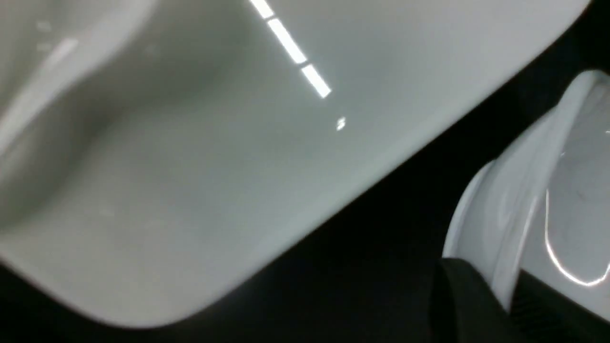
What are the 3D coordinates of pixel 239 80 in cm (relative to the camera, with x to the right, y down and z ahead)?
(-2.5, -3.3, 14.5)

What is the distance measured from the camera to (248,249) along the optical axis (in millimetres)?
150

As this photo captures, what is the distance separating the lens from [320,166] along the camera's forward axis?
0.155m

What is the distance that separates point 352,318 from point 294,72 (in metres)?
0.108

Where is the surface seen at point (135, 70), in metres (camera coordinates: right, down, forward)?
(-0.055, -0.034, 0.135)

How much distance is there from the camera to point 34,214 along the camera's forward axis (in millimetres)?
135

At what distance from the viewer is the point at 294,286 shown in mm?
175

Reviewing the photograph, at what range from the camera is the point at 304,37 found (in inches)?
5.73

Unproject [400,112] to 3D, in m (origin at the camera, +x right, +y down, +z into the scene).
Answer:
(0.031, -0.024, 0.155)

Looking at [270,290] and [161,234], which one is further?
[270,290]

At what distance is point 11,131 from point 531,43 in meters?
0.170

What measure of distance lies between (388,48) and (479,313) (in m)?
0.101

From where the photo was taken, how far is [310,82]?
0.151 m

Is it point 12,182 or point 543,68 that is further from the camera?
point 543,68

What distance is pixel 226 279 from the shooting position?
14.8cm

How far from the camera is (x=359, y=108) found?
0.155 metres

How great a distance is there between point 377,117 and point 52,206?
4.39 inches

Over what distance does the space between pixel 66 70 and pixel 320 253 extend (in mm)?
108

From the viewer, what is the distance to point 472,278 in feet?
0.306

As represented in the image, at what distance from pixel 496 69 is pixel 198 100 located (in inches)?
4.05

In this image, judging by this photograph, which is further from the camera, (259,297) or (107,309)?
(259,297)
